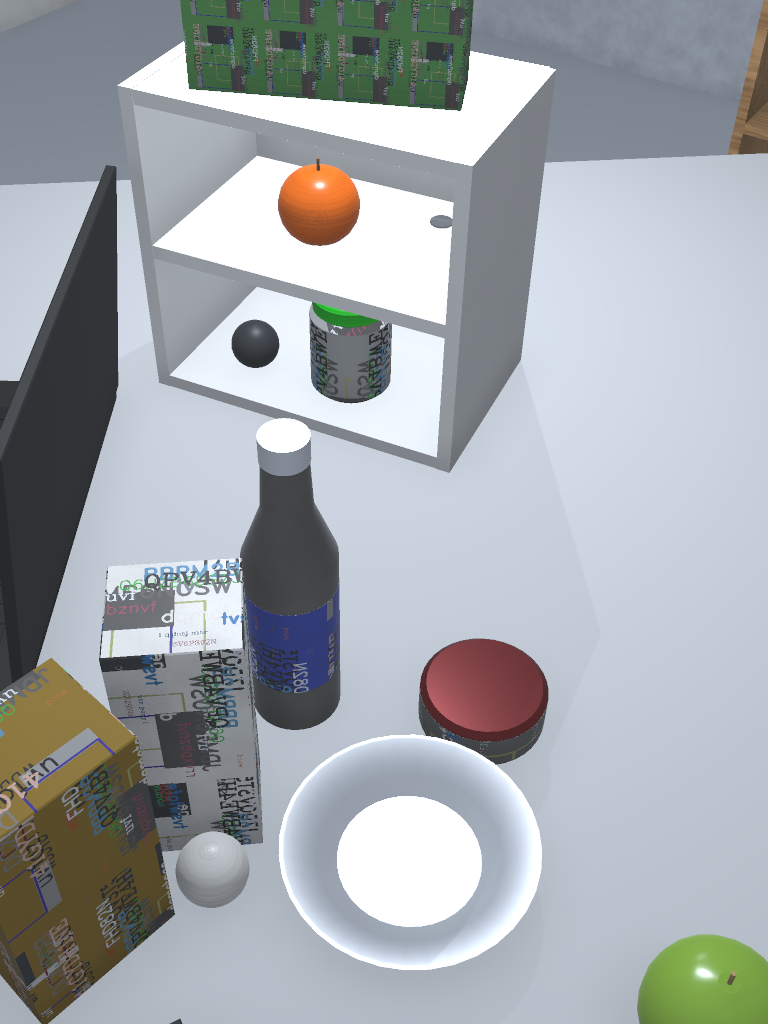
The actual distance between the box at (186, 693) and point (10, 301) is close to 66.7 cm.
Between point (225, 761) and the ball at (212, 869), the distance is 6.3 cm.
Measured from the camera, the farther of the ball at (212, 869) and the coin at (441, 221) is the coin.
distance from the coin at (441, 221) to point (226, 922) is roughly 59.0 cm
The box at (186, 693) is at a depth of 61.6 cm.
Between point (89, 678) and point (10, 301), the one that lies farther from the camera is point (10, 301).
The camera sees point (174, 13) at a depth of 416.7 cm.
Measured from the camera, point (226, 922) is 68.7 cm away.
